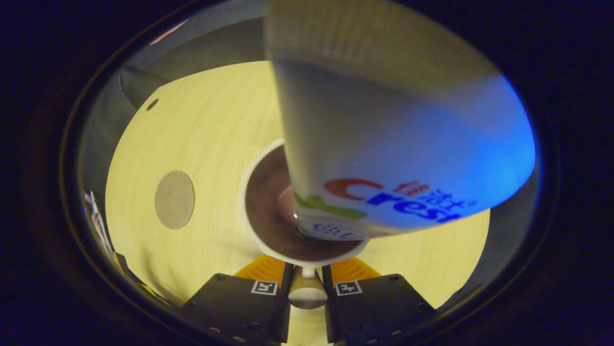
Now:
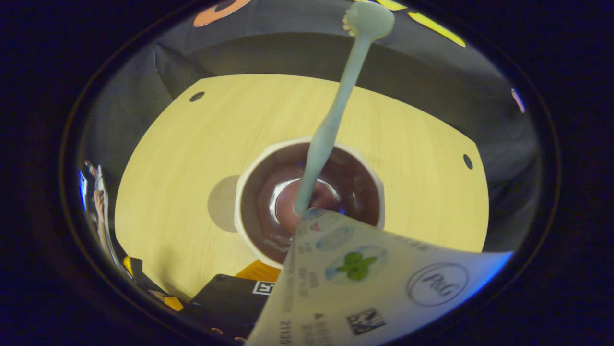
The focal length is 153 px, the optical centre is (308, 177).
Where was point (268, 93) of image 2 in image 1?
[207, 86]
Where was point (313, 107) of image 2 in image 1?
[246, 88]
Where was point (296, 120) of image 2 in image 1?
[227, 105]
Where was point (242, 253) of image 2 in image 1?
[186, 249]
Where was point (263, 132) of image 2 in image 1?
[196, 123]
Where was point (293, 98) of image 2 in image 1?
[228, 85]
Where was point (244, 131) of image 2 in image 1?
[181, 127]
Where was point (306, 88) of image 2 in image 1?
[244, 72]
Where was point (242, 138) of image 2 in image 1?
[179, 133]
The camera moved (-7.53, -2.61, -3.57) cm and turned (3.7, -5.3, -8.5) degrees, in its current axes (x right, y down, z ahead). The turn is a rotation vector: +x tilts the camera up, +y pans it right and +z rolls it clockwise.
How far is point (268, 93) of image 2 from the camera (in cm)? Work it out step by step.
Match in image 1: (207, 86)
Lens distortion: too large to triangulate
Depth ≈ 29.2 cm
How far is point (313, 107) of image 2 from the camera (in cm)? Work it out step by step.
Match in image 1: (246, 88)
Lens distortion: too large to triangulate
Depth ≈ 27.9 cm
